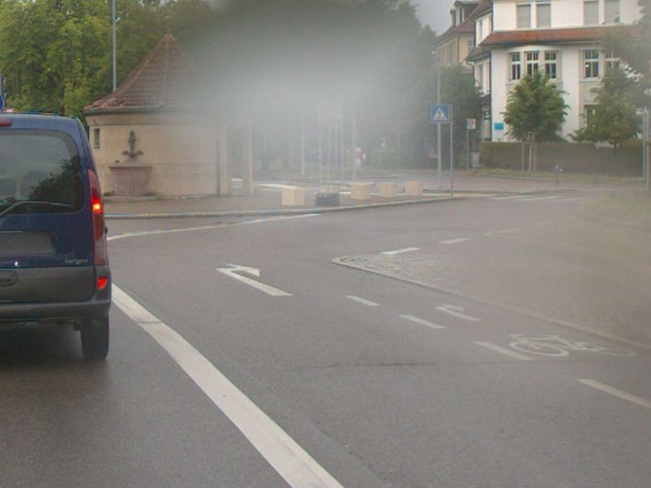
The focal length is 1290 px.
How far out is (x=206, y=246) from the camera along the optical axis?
23.2m

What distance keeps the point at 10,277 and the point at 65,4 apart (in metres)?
63.4

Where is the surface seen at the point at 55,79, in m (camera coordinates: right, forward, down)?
(-16.06, 75.72, -9.30)

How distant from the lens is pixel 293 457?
686 cm

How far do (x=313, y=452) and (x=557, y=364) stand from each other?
147 inches

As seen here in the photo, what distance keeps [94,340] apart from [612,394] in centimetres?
372

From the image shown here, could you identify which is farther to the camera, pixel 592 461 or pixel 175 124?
pixel 175 124

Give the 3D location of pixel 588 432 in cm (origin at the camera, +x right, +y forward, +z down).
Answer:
(148, 772, 101)

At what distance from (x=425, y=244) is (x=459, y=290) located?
8842 mm

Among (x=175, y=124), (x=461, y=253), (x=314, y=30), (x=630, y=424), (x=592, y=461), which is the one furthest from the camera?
(x=314, y=30)

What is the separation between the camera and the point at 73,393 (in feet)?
28.3

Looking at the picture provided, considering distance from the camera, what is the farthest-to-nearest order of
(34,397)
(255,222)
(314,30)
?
1. (314,30)
2. (255,222)
3. (34,397)

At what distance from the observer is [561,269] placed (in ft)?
65.2

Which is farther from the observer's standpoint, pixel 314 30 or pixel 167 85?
pixel 314 30

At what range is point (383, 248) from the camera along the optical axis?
78.1 ft

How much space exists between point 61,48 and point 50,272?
6186 cm

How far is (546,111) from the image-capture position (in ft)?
249

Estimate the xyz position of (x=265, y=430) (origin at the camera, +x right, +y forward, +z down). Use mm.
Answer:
(-347, 7467, 1012)

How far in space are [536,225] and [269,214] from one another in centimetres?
685

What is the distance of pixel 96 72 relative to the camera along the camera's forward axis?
2741 inches

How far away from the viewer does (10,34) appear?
68606mm

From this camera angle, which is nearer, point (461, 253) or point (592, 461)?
point (592, 461)

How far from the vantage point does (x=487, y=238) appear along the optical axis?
26912 mm
